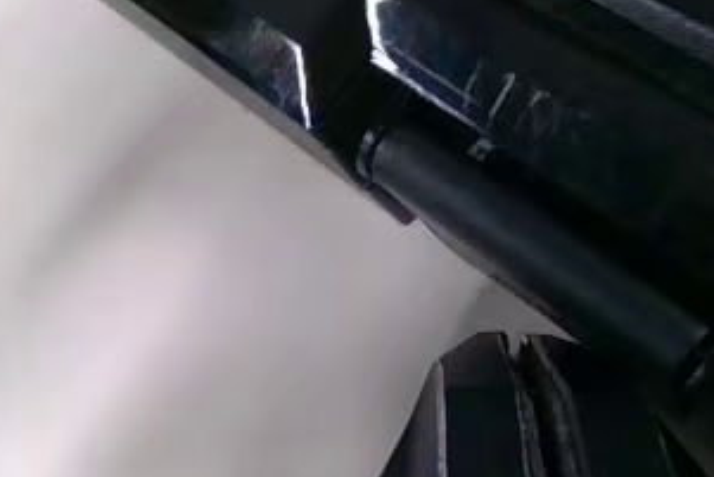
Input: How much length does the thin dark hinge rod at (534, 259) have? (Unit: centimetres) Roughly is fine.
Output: The overall length of the thin dark hinge rod at (534, 259) works out to 3 centimetres.
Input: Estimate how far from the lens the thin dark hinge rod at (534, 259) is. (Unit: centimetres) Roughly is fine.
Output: Looking through the camera, the thin dark hinge rod at (534, 259) is about 8 centimetres away.
